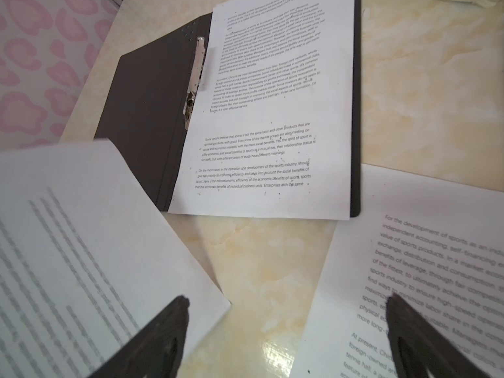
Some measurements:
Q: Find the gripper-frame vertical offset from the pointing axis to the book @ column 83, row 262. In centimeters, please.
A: You'd move 5.0 centimeters down.
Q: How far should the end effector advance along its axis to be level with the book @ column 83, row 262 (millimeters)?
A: That'd be 74 millimeters.
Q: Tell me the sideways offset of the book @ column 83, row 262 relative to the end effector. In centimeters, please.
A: Maybe 16.5 centimeters to the left.
